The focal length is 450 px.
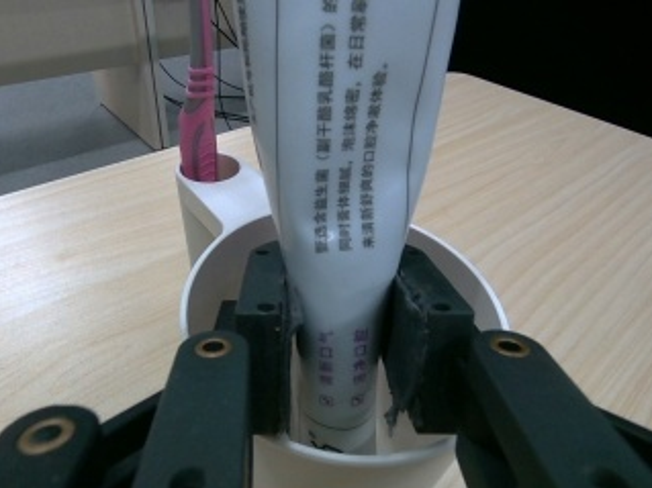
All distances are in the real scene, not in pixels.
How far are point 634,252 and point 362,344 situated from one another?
28.9 centimetres

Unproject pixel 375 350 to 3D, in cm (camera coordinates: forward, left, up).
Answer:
(9.4, -1.0, -2.2)

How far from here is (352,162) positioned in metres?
0.074

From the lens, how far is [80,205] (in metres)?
0.280

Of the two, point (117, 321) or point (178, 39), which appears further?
point (178, 39)

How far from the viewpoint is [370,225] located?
80mm

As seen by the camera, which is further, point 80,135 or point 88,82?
point 88,82

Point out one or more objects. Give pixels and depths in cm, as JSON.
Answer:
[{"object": "pink toothbrush", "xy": [197, 105], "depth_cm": 12.5}, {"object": "white printed squeeze tube", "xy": [346, 172], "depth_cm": 7.4}, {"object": "white cup", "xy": [215, 276], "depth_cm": 10.3}]

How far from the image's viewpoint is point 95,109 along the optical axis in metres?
1.878

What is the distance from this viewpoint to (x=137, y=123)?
1684 millimetres

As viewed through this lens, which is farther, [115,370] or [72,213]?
[72,213]

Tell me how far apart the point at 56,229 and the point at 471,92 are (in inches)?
17.30

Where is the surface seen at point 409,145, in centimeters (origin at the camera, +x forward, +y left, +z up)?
(7.5, -1.4, 1.6)

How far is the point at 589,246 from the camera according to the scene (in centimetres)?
30.6

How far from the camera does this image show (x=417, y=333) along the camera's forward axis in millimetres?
79

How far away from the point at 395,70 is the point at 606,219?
32.5 cm

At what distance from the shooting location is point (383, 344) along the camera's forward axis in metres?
0.096

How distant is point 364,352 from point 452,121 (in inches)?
15.49
